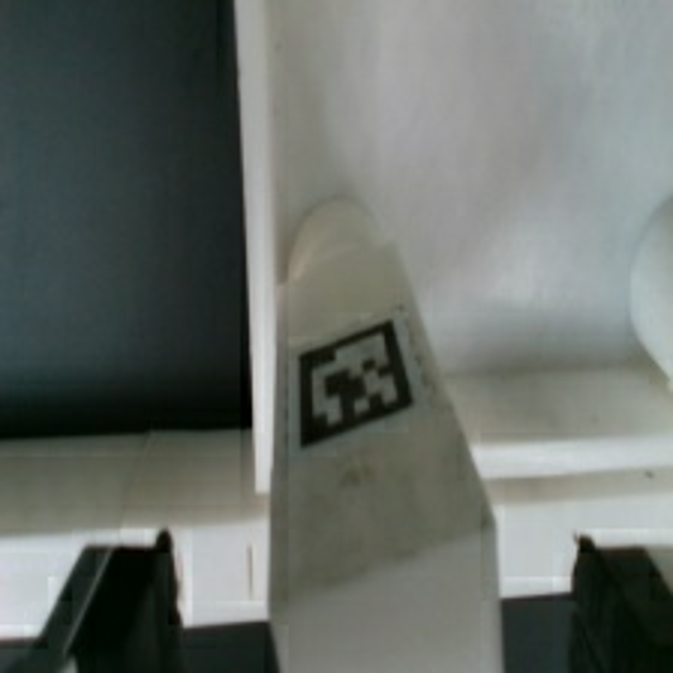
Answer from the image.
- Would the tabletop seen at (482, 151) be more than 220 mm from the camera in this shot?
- no
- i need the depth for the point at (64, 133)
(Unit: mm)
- 134 mm
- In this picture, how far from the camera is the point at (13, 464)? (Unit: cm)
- 15.1 cm
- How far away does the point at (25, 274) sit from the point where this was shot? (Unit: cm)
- 14.2 cm
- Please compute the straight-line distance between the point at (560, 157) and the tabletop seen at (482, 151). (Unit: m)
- 0.025 m
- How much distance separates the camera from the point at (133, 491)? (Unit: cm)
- 14.8 cm
